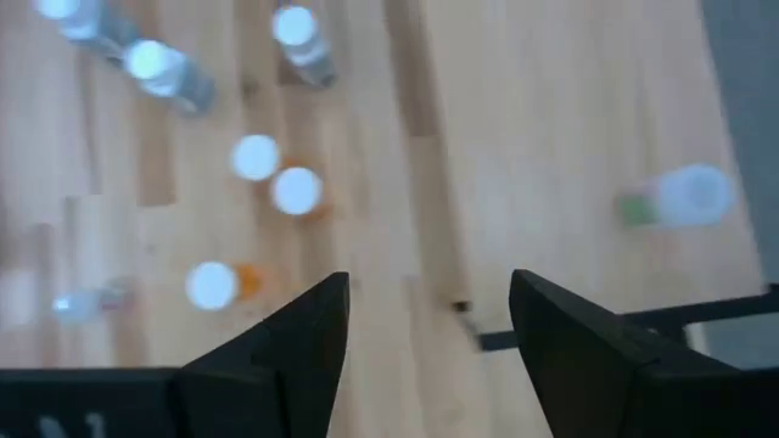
Question: Please report the distance between the lens and the white cap at (296,192). Report lengths in centimeters. Reply in plain English.
Answer: Approximately 37.2cm.

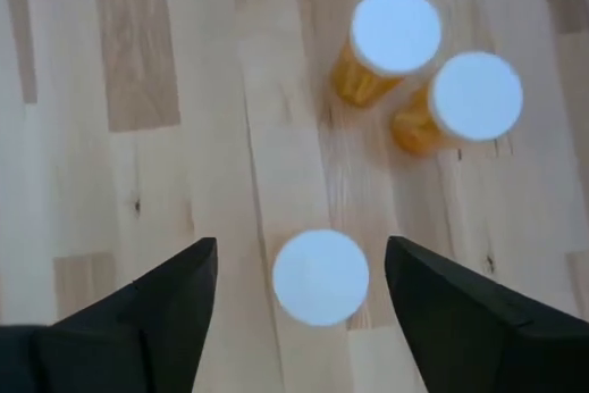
Question: Please report the distance between the lens and the bottle at (392,46). Report lengths in centimeters. Reply in plain English.
Answer: Approximately 18.3cm.

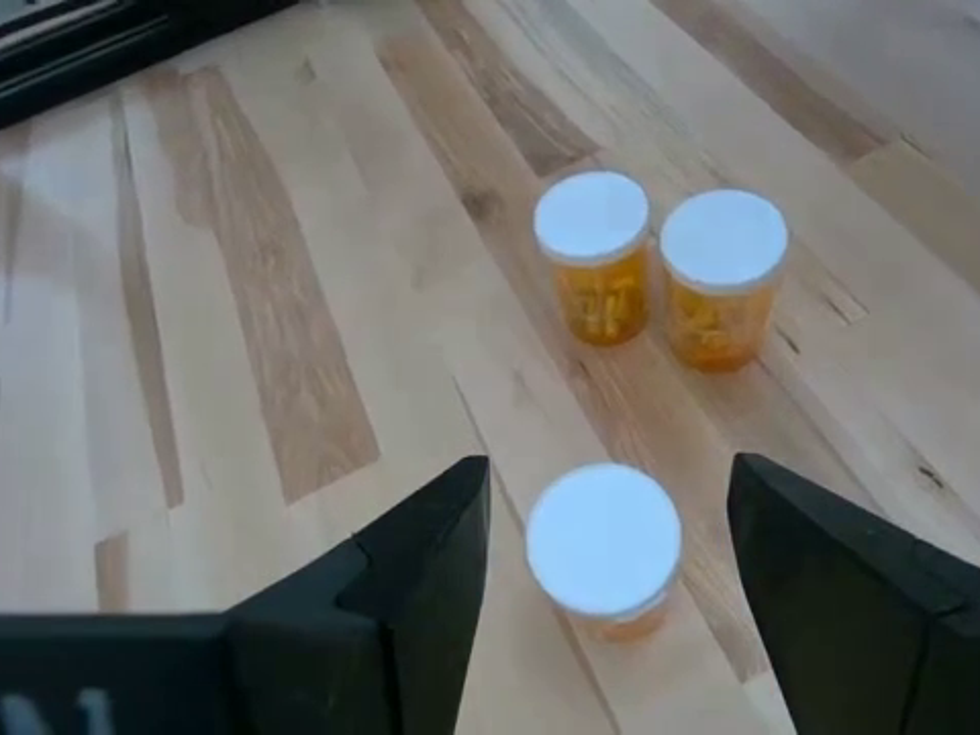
Question: Please report the distance between the lens and the white cap at (603,521). Report lengths in centimeters. Reply in plain English.
Answer: Approximately 19.5cm.

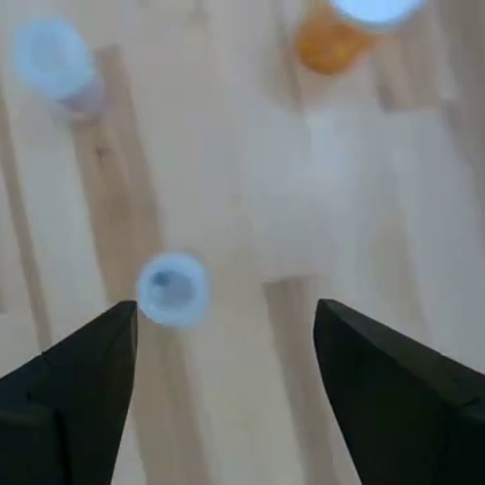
Question: Please report the distance between the lens and the white cap at (57,69). Report lengths in centimeters. Reply in plain English.
Answer: Approximately 19.8cm.

